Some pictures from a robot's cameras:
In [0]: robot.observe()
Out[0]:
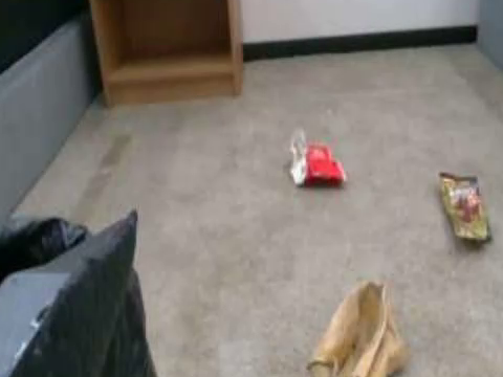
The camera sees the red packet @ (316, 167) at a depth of 41.9 inches.
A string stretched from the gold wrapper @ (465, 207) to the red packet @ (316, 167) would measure 11.9 inches.
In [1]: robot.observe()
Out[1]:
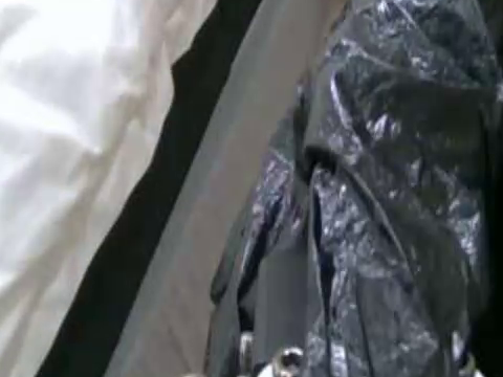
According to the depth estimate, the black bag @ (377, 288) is 3.7 inches from the camera.
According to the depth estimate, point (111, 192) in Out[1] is 18.3 inches from the camera.
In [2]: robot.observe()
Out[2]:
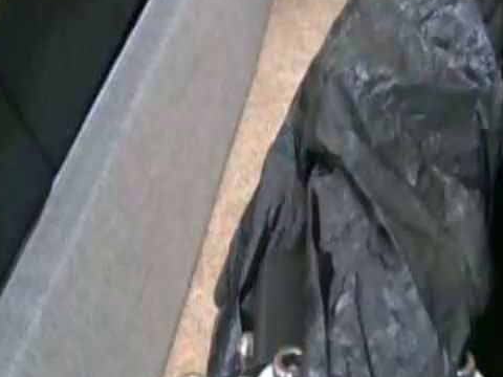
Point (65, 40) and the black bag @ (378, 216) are 17.1 inches apart.
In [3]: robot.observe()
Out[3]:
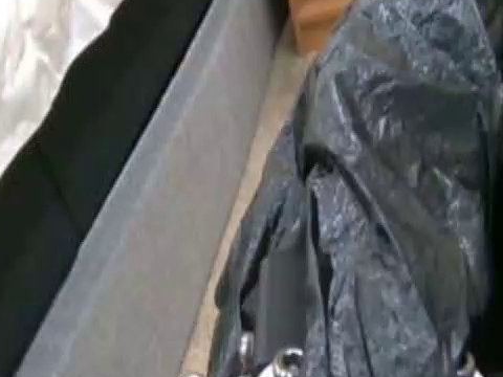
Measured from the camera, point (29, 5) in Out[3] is 17.2 inches away.
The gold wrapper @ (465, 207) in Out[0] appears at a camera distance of 36.6 inches.
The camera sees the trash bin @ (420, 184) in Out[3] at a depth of 4.2 inches.
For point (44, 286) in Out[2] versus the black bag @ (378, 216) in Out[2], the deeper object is point (44, 286) in Out[2].
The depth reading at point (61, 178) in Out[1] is 15.6 inches.
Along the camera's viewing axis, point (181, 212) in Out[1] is 25.6 inches out.
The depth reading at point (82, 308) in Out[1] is 19.1 inches.
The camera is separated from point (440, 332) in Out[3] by 3.5 inches.
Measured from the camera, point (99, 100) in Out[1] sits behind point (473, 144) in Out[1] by 12.9 inches.
